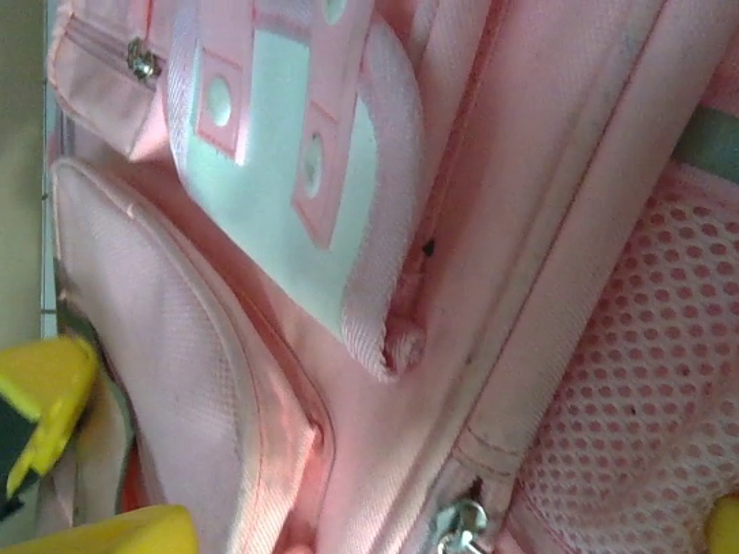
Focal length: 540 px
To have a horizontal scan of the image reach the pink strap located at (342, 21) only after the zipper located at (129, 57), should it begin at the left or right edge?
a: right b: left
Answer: b: left
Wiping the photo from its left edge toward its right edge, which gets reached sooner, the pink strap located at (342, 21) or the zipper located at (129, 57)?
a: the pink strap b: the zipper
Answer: b: the zipper
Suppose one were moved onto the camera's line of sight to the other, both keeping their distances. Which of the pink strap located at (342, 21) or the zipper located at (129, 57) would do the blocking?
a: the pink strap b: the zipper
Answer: a: the pink strap
